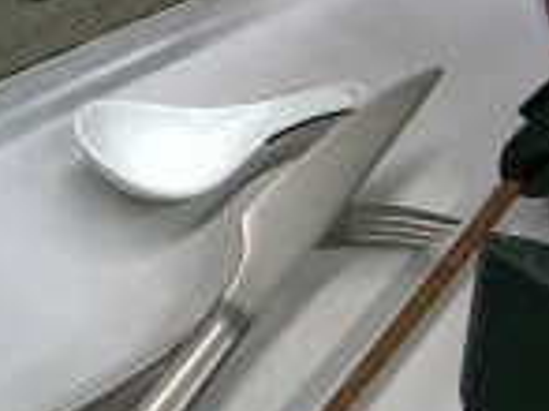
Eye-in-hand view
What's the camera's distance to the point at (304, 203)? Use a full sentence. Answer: Along the camera's viewing axis, the point at (304, 203) is 23.5cm out.
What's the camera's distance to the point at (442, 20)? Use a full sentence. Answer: Along the camera's viewing axis, the point at (442, 20) is 38.2cm out.
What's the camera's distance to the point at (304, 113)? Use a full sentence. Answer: Along the camera's viewing axis, the point at (304, 113) is 28.4cm out.
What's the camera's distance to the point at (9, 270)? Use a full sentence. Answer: Along the camera's viewing axis, the point at (9, 270) is 21.6cm out.
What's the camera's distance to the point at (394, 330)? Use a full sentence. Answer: Along the camera's viewing axis, the point at (394, 330) is 23.7cm out.
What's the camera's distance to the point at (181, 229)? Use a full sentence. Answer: Along the camera's viewing axis, the point at (181, 229) is 24.8cm out.
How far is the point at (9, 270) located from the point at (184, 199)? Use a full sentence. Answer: In the real scene, the point at (9, 270) and the point at (184, 199) are separated by 6.3cm, point to point.
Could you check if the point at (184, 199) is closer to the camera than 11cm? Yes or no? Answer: No.
